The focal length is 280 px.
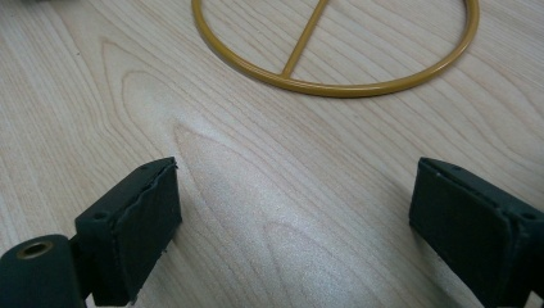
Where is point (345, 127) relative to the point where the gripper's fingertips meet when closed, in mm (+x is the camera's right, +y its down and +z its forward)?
(23, -18, 6)

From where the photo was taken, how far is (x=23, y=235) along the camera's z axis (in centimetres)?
9.7

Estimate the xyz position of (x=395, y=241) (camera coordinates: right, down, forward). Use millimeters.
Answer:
(43, 30, 95)

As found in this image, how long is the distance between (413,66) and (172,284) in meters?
0.140

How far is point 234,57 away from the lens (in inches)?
5.31

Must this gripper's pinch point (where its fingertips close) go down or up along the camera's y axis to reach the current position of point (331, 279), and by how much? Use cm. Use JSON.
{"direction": "down", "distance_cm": 3.4}

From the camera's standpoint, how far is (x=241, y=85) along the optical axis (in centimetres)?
13.0

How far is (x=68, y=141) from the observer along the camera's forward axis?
116 millimetres

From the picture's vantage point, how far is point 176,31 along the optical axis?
0.490 feet

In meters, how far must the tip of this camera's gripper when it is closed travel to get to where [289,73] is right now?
0.049

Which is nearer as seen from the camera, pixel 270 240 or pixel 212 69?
pixel 270 240

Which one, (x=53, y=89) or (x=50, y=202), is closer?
(x=50, y=202)

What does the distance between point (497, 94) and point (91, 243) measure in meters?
0.163

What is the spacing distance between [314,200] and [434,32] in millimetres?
116

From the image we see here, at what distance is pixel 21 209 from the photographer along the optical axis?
102mm

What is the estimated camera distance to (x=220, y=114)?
0.400ft

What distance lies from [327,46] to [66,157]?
0.129 metres

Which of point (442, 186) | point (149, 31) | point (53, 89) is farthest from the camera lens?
point (149, 31)

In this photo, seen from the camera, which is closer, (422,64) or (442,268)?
(442,268)

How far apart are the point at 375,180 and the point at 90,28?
166 millimetres

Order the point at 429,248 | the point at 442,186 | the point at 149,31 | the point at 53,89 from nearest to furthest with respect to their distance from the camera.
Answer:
1. the point at 442,186
2. the point at 429,248
3. the point at 53,89
4. the point at 149,31

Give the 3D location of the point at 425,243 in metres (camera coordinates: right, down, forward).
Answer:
(0.053, 0.031, 0.095)

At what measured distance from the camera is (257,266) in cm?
9.2

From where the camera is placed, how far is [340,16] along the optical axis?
15.4cm

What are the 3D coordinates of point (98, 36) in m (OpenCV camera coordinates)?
(-0.093, -0.063, 0.149)

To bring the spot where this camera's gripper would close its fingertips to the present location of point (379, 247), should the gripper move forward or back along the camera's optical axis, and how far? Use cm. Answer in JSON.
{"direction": "back", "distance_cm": 1.8}
